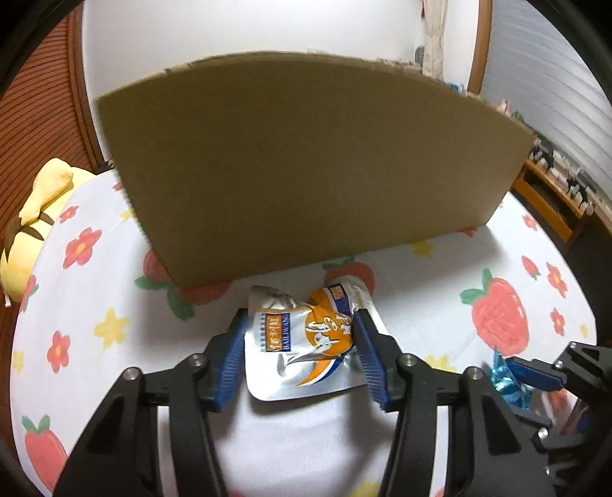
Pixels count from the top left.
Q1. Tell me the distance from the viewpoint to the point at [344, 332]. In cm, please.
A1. The camera is 11.1 centimetres from the point at [344, 332].

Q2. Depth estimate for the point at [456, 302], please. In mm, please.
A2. Maybe 142 millimetres.

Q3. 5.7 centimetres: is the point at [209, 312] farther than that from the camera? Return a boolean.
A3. true

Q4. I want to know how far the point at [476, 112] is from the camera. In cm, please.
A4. Close to 8.8 centimetres.

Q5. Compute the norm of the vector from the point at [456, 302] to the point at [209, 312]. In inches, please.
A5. About 6.6 inches.

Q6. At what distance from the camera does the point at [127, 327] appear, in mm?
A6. It's about 114 millimetres away.

